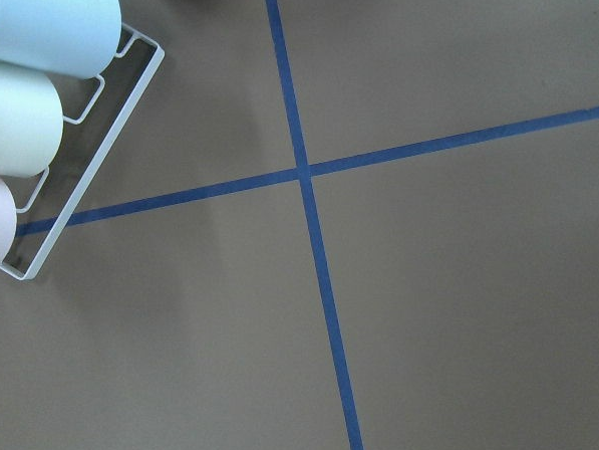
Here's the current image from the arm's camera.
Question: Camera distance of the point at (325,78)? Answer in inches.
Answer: Estimated at 15.6 in.

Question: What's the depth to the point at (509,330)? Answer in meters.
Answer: It's roughly 0.375 m from the lens.

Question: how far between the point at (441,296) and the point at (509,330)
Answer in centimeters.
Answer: approx 5.9 cm

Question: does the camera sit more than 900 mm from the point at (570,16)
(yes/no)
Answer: No

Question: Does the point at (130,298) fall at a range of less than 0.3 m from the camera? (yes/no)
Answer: No

